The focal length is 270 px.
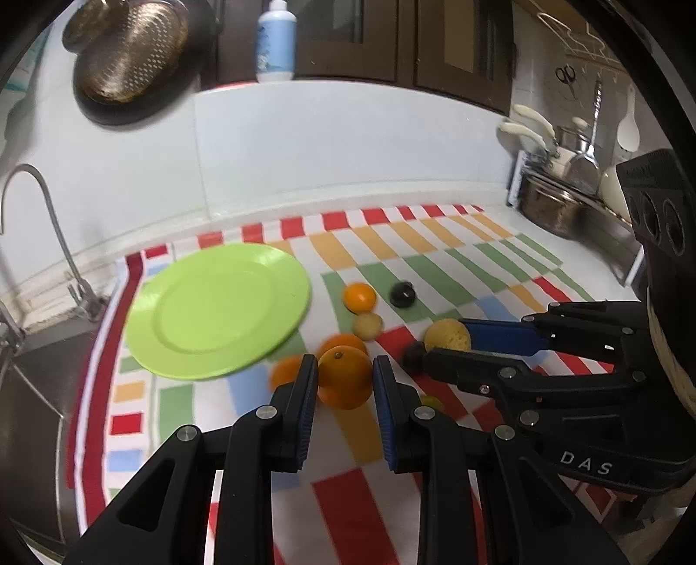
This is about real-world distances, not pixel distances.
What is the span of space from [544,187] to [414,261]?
442 millimetres

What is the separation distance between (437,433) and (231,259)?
0.329m

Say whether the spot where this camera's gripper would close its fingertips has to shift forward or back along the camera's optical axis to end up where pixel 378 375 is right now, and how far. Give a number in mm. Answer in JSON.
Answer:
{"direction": "back", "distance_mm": 28}

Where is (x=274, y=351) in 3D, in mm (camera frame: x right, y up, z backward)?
(-63, -51, -232)

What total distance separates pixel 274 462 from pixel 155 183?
41.4cm

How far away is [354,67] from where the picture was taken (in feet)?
1.165

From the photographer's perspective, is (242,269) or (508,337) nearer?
(508,337)

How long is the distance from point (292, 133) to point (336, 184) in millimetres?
120

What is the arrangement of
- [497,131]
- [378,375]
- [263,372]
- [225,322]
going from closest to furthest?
[378,375] < [263,372] < [225,322] < [497,131]

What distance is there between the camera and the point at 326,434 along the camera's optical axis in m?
0.174

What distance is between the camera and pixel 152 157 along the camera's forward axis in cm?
27.5

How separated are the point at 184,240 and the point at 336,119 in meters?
0.304

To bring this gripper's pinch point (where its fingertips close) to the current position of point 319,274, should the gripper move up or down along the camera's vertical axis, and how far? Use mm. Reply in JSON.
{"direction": "up", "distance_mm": 61}

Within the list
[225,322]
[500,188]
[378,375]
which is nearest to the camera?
[378,375]

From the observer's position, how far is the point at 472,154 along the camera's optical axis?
0.490 m

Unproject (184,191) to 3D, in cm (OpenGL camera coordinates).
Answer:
(-24.3, 15.7, -33.1)

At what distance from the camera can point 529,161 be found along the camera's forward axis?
50.8 cm

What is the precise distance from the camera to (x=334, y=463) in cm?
15.7

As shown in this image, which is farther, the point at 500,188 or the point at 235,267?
the point at 500,188

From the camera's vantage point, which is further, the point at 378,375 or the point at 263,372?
the point at 263,372

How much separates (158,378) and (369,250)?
0.309 meters

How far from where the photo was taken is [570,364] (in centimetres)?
21.0

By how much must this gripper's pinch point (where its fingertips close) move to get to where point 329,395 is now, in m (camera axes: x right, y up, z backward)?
(-0.006, -0.010, 0.016)

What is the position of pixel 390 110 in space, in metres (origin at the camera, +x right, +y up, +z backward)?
(0.078, 0.317, -0.375)

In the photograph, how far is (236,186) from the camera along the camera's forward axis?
36.4cm

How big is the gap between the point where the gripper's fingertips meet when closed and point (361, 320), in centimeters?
11.1

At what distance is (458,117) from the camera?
16.57 inches
